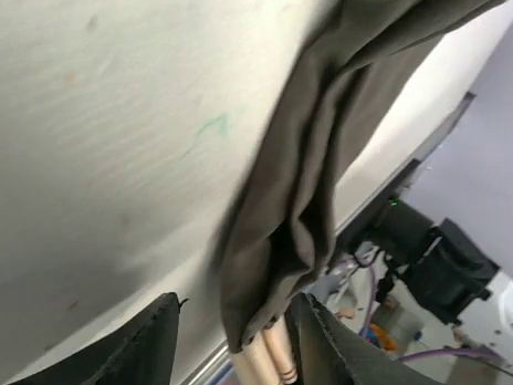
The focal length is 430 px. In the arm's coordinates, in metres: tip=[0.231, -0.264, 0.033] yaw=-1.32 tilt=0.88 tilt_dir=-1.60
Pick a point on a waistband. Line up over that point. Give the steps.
Waistband: pixel (267, 371)
Going straight down, the gripper lands at: (180, 247)
Gap right in the image ≈ -0.001 m
Gap up in the image ≈ -0.072 m
Image right, in the arm's axes = (cos(yaw), sin(yaw)) = (cos(-1.32), sin(-1.32)) = (0.248, -0.969)
Image up, in the arm's axes = (-sin(yaw), cos(yaw)) = (0.969, 0.248)
Move = gap right · image right + gap up · image up = -0.001 · (0.248, -0.969) + (-0.072) · (0.969, 0.248) = (-0.070, -0.017) m
New position = tip + move = (0.231, -0.264) + (-0.070, -0.017) = (0.161, -0.281) m
Length of the move = √((-0.070)² + (-0.017)²) = 0.072 m
Lined up already (within 0.02 m)? 0.072 ≥ 0.02, so no
